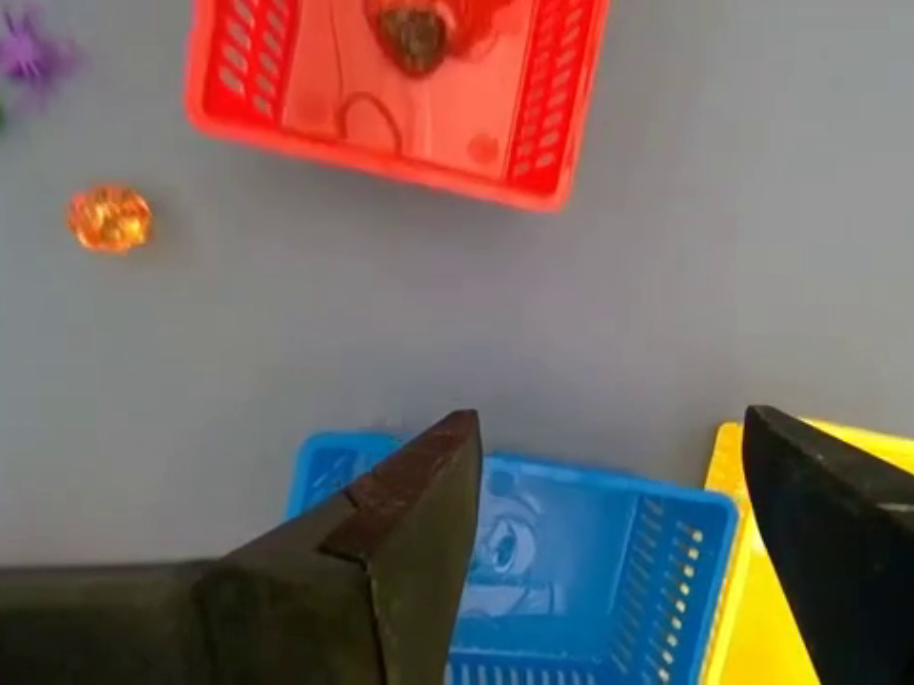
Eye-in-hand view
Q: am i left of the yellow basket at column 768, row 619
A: Yes
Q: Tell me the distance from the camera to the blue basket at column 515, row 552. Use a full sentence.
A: The depth of the blue basket at column 515, row 552 is 0.262 m.
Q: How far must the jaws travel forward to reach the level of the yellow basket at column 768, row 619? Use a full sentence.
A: In the gripper's forward direction, the gap from the tips to the yellow basket at column 768, row 619 measures 0.133 m.
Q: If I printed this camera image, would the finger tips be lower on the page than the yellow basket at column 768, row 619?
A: No.
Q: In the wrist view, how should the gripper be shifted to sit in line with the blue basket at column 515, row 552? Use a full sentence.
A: To center the blue basket at column 515, row 552 on the tool axis, the gripper moves 0.026 m left and 0.121 m down.
